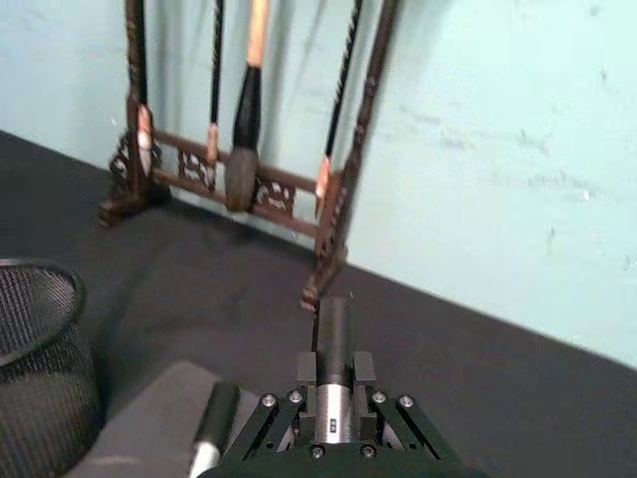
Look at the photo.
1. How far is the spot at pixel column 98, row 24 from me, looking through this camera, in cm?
47.3
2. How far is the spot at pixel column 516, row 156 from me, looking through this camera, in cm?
33.9
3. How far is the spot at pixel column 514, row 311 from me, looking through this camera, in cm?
39.4
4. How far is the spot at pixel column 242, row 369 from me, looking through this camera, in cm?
29.6
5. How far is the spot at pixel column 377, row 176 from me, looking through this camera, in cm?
39.8
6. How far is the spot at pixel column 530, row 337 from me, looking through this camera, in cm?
38.3
